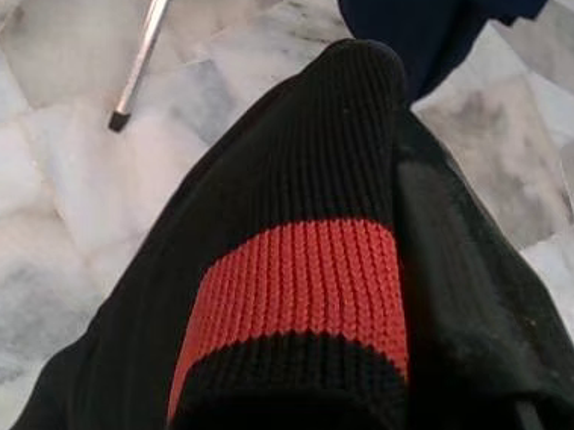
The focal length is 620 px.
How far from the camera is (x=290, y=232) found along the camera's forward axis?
6.2cm

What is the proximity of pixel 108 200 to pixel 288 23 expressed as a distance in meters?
0.522

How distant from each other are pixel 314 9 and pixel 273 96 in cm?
119.6

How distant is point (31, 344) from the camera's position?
2.729 feet

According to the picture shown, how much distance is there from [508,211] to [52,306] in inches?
30.72

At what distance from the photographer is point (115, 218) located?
936mm

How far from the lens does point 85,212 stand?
0.929 m

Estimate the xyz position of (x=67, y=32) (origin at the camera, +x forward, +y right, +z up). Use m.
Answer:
(1.063, -0.394, 0.327)

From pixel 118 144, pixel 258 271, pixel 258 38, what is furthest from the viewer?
pixel 258 38

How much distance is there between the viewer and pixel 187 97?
106.4cm

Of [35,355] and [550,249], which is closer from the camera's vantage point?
[35,355]

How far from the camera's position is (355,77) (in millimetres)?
82

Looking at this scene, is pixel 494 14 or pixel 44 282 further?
pixel 44 282

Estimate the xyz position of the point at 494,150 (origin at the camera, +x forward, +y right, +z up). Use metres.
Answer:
(1.180, 0.389, 0.122)

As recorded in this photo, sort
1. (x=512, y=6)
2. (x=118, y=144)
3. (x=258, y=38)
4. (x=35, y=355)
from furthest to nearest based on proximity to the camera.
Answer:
(x=258, y=38), (x=118, y=144), (x=35, y=355), (x=512, y=6)

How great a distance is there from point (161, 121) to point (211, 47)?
19.6cm

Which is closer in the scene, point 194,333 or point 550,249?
point 194,333

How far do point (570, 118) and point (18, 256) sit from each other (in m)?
1.066

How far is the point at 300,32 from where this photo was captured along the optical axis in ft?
3.933

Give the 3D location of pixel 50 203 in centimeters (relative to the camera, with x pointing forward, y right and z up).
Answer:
(92.1, -36.0, 1.7)

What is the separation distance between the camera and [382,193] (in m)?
0.067

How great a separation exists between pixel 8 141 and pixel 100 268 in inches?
10.28

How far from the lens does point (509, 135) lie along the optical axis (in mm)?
1207
